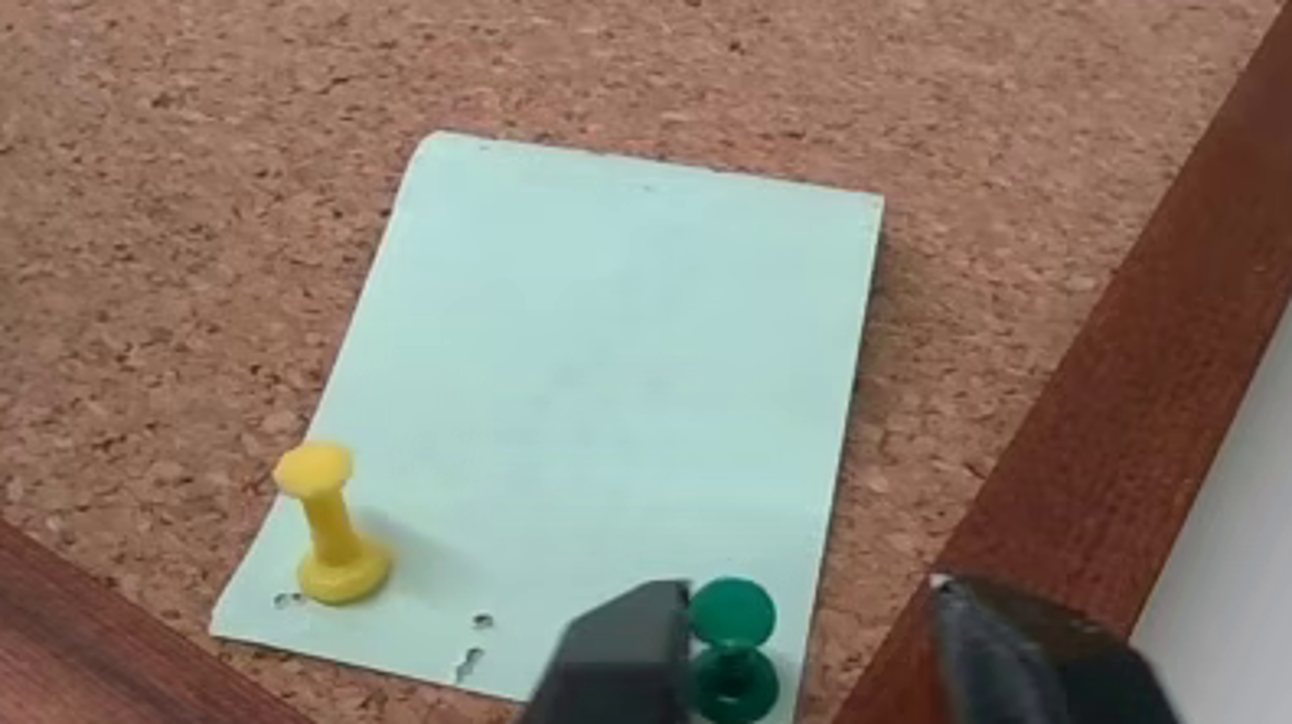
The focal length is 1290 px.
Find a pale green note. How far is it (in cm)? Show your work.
Position in the image: (588, 389)
Opposite edges: (331, 375), (833, 474)
Apparent size = sqrt((833 - 331)^2 + (474 - 375)^2) = 512 px
Real size ≈ 5.0 cm
Depth = focal length * real size / apparent size = 1290 * 5.0 / 512 = 12.6 cm
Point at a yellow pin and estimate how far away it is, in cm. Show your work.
Position in the image: (344, 569)
Opposite edges: (315, 441), (351, 600)
Apparent size = sqrt((351 - 315)^2 + (600 - 441)^2) = 163 px
Real size ≈ 1.4 cm
Depth = focal length * real size / apparent size = 1290 * 1.4 / 163 = 11.1 cm
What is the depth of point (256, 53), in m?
0.16
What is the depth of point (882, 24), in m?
0.17
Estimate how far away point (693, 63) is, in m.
0.17
